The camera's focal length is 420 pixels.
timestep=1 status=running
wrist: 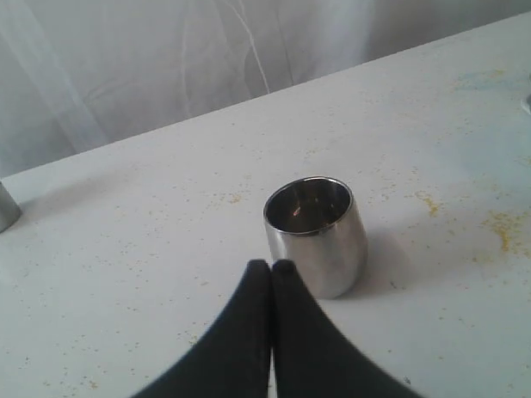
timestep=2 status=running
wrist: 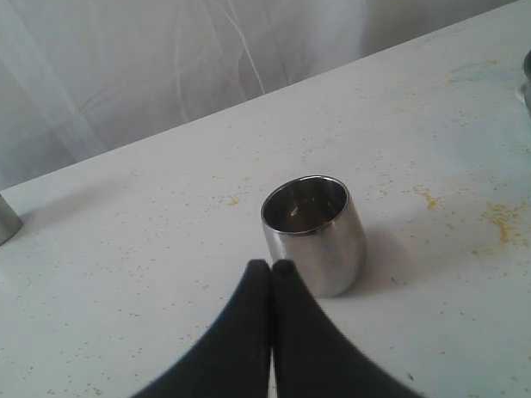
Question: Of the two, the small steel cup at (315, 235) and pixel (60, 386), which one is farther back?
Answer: Pixel (60, 386).

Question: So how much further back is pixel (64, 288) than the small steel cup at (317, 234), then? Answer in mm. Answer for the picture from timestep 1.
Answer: Approximately 145 mm.

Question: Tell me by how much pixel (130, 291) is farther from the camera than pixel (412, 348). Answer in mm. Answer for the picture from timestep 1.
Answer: Approximately 120 mm.

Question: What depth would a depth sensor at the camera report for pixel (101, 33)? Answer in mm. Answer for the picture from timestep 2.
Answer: Approximately 699 mm.

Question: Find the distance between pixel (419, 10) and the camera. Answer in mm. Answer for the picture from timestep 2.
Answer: Approximately 750 mm.

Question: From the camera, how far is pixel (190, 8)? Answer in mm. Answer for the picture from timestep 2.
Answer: Approximately 702 mm.

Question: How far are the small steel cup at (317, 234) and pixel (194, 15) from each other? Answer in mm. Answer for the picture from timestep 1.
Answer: Approximately 562 mm.

